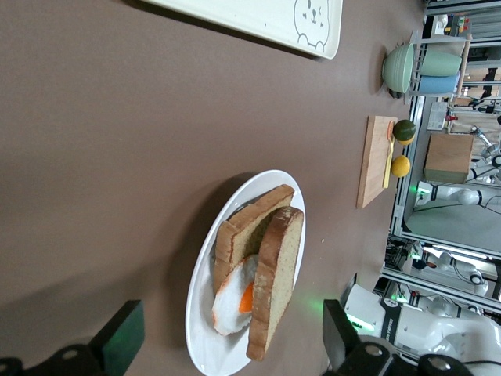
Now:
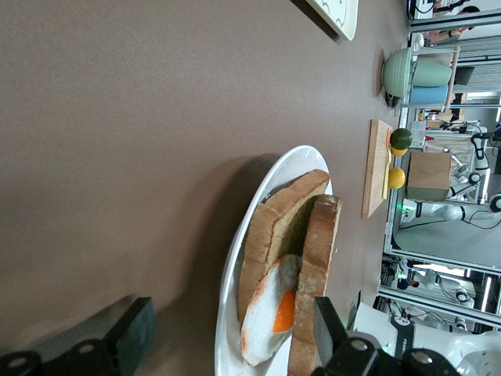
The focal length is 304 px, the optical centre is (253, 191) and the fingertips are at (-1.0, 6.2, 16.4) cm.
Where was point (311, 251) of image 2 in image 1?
[263, 256]
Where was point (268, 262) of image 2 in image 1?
[232, 262]
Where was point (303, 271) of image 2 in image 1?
[257, 270]
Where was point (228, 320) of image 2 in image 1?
[204, 301]
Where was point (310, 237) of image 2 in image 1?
[263, 246]
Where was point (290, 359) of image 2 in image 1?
[249, 332]
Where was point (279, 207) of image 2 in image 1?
[240, 223]
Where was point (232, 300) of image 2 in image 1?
[209, 287]
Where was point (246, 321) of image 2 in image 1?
[215, 304]
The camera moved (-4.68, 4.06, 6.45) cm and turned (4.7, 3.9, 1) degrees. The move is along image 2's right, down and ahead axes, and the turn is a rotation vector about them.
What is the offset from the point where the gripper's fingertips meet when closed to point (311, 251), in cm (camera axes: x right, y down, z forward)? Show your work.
Match in image 1: (263, 256)
Lens distortion: small
With the camera's turn undone = (263, 256) rotated by (-4.7, -3.9, -1) degrees = (244, 283)
Disparity in x = 244 - 311 = -67 px
Pixels from centre = 244 - 253 = -9 px
Depth = (focal length * move right - pixels from centre * move ahead) / disparity = (304 * (-4.68) - (-9) * 6.45) / (-67) = (-1422.72 - (-58.05)) / (-67) = -1364.67 / (-67) = 20.4 cm
Right of the camera = (x - centre x) * depth / focal length = (311 - 253) * 20.4 / 304 = 3.9 cm
Down from the camera = (y - centre y) * depth / focal length = (251 - 191) * 20.4 / 304 = 4.0 cm
Offset = (right, down, depth) - fingertips = (3.9, 4.0, 20.4) - (-1.0, 6.2, 16.4) = (4.9, -2.2, 4.0) cm
Would the fingertips close on that exact spot? no
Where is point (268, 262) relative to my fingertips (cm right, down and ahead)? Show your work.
Match in image 1: (232, 262)
Lens distortion: small
With the camera's turn undone = (232, 262) rotated by (-4.7, -3.9, -1) degrees = (212, 290)
Disparity in x = 212 - 268 = -56 px
Pixels from centre = 212 - 253 = -41 px
Depth = (focal length * move right - pixels from centre * move ahead) / disparity = (304 * (-4.68) - (-41) * 6.45) / (-56) = (-1422.72 - (-264.45)) / (-56) = -1158.27 / (-56) = 20.7 cm
Right of the camera = (x - centre x) * depth / focal length = (268 - 253) * 20.7 / 304 = 1.0 cm
Down from the camera = (y - centre y) * depth / focal length = (262 - 191) * 20.7 / 304 = 4.8 cm
Offset = (right, down, depth) - fingertips = (1.0, 4.8, 20.7) - (-1.0, 6.2, 16.4) = (2.0, -1.4, 4.3) cm
Would the fingertips close on that exact spot? no
